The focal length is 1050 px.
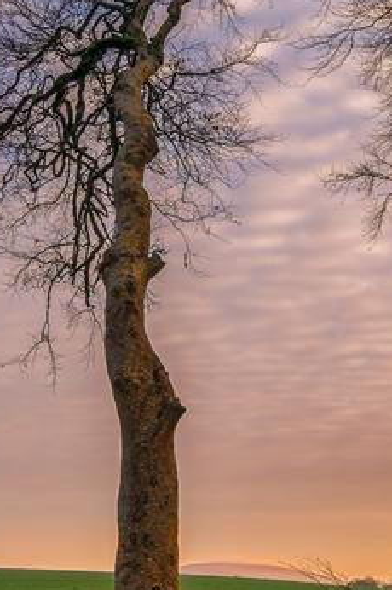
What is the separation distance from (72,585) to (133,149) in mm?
55488

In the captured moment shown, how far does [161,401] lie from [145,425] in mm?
337

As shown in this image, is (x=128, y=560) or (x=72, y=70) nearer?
(x=128, y=560)

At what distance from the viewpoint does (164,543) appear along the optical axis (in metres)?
12.3

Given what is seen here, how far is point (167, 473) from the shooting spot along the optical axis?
12.5 m

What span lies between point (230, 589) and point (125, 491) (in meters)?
53.8

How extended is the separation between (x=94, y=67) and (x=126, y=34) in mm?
897

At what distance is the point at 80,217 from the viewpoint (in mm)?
17028

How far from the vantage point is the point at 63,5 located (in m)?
16.4

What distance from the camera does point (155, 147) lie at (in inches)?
575

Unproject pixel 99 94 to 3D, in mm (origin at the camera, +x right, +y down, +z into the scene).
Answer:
(-1595, -3311, 17023)

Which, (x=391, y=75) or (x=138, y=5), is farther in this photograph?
(x=138, y=5)

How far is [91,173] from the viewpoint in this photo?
16893 mm

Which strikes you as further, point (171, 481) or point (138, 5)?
point (138, 5)

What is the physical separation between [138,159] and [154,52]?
2.48 metres

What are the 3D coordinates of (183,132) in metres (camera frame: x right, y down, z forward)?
(-0.21, -2.69, 17.12)

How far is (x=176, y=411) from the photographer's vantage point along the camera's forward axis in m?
12.6

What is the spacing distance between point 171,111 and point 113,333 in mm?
5383

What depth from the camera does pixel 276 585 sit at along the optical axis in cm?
7096

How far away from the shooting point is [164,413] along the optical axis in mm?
12612

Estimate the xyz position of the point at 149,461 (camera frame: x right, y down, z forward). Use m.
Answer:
(-0.55, 1.90, 12.44)
